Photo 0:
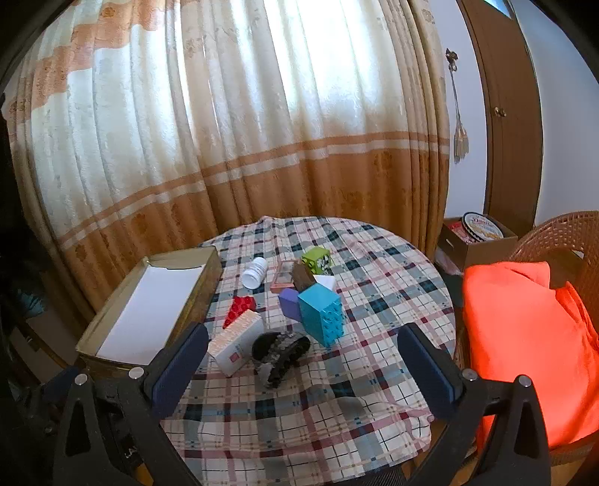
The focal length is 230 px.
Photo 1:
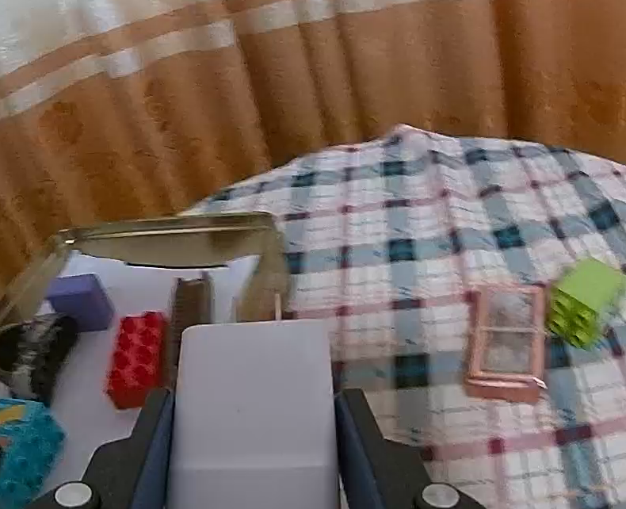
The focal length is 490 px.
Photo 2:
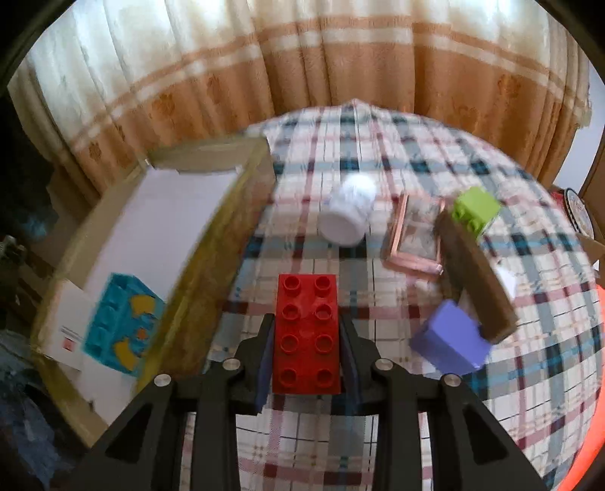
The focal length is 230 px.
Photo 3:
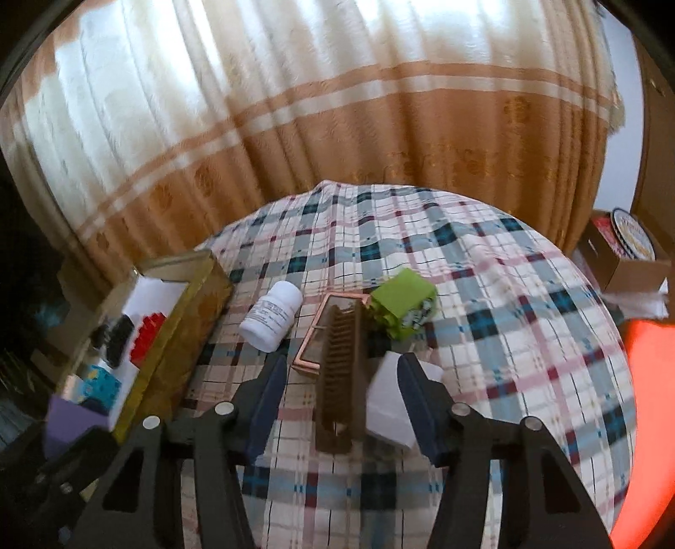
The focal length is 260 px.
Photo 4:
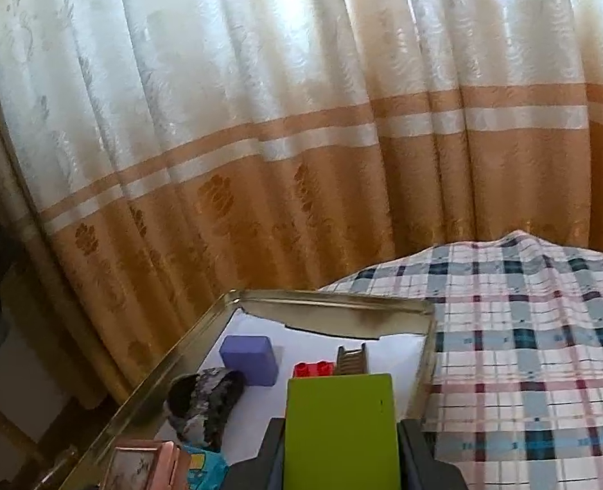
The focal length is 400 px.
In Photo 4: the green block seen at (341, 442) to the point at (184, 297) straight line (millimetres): 804
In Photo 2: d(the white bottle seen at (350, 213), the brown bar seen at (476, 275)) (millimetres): 88
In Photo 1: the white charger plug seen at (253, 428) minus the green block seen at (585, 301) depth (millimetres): -130
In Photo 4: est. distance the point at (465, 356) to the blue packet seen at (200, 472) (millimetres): 221
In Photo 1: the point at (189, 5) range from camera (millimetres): 553
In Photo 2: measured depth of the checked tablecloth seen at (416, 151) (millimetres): 230
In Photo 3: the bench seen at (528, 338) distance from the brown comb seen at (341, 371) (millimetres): 133
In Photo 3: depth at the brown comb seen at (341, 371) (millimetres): 145
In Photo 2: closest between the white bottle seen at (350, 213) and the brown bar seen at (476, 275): brown bar
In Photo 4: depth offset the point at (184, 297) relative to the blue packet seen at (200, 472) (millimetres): 650
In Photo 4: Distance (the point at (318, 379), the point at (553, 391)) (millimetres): 222
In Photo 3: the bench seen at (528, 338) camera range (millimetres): 146
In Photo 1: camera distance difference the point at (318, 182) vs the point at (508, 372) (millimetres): 204
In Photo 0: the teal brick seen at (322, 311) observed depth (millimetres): 230
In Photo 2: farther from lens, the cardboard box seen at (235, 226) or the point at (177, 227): point at (177, 227)
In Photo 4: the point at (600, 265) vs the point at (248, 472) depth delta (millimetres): 249
